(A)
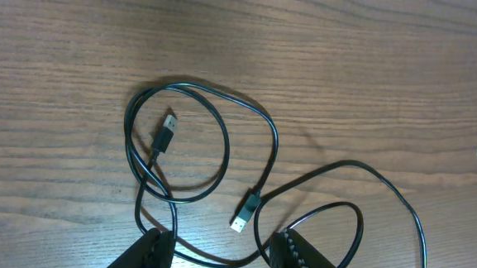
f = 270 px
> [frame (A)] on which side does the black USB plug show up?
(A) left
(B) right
(A) left
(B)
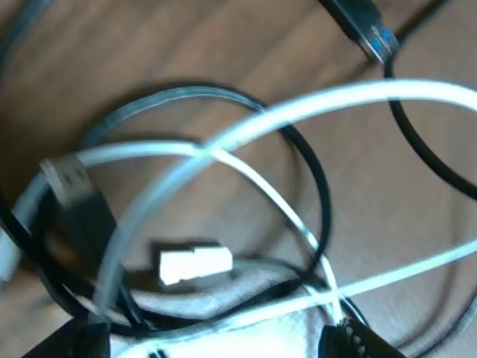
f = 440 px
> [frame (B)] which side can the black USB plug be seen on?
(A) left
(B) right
(B) right
